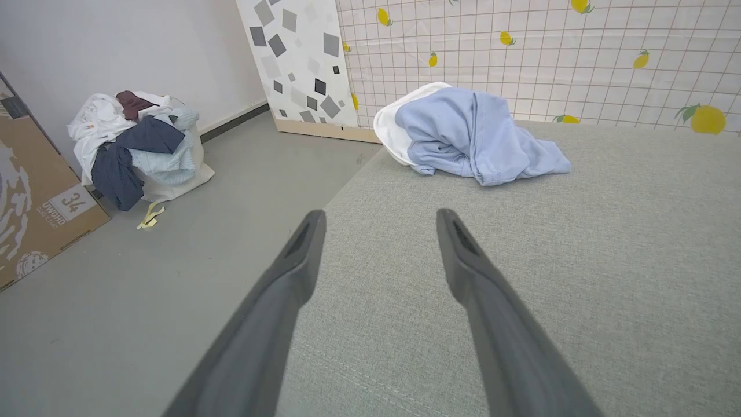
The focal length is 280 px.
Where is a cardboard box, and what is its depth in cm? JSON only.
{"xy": [52, 213], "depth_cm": 97.4}
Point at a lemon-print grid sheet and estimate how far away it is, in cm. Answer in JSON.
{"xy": [618, 62], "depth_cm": 75.6}
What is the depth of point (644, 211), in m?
0.28
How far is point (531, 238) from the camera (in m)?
0.28
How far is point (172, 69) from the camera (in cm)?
140.1
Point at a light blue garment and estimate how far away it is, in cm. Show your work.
Pixel: (469, 142)
Edges: (396, 122), (561, 153)
Span in the image = √((561 − 396)² + (153 − 122)²) = 168 px
Real span ≈ 22.2 cm
Depth = focal length × real span / span in the image = 280 × 22.2 / 168 = 37.0 cm
